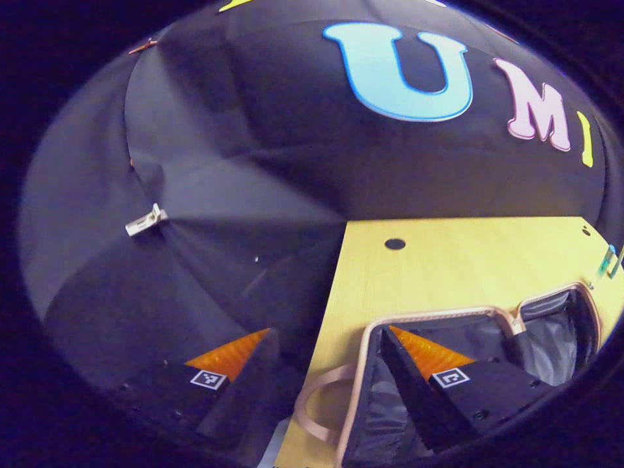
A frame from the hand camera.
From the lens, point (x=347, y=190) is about 53.2 cm away.
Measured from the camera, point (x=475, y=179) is 40.1 cm away.
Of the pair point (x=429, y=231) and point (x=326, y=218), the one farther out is point (x=326, y=218).
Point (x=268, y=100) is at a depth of 35.0 cm.
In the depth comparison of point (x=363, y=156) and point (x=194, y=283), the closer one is point (x=194, y=283).
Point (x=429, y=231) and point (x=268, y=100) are 55.3 cm apart.
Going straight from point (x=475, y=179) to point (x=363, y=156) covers 31.0 cm.
